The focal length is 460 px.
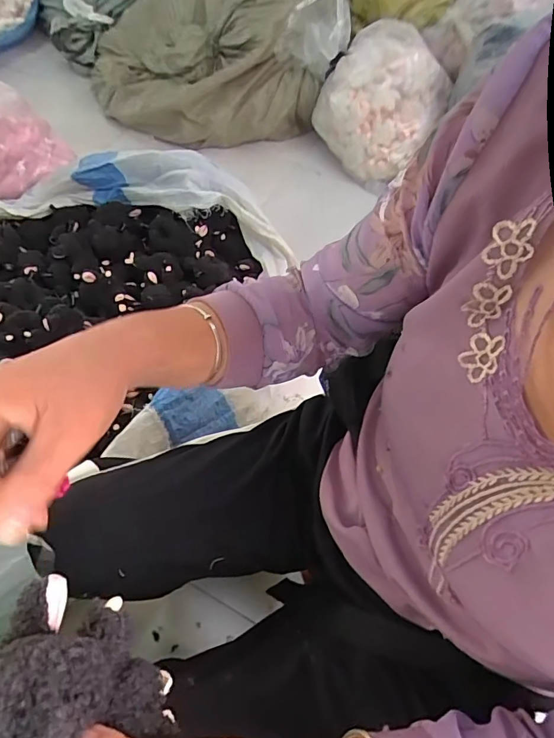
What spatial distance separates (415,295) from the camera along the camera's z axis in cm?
34.9

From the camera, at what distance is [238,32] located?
4.206 ft

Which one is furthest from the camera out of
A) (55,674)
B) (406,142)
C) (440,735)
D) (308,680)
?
(406,142)

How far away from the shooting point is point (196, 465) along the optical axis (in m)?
0.489

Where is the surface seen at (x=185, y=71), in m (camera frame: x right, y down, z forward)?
(-0.261, -0.849, 1.309)

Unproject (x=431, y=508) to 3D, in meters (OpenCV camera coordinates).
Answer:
(0.104, 0.094, 0.310)

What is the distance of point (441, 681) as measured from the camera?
0.381m

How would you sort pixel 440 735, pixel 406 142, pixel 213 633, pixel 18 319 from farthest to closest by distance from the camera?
1. pixel 406 142
2. pixel 18 319
3. pixel 213 633
4. pixel 440 735

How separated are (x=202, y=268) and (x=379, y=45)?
2.711ft

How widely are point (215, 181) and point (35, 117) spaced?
541 millimetres

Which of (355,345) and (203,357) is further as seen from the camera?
(355,345)

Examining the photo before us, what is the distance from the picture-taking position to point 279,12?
4.190ft

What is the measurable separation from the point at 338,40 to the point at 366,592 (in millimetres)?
1407

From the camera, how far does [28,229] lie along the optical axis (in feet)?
3.724

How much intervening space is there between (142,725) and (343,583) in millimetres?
232

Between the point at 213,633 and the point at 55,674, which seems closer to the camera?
the point at 55,674

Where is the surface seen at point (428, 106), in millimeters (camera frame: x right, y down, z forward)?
(413, -714, 1249)

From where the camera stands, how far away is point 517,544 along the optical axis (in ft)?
0.835

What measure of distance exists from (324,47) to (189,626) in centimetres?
145.8

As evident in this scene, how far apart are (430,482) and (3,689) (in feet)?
0.836

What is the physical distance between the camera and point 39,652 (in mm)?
215

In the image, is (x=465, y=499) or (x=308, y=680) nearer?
(x=465, y=499)

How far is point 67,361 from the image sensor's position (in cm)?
25.8
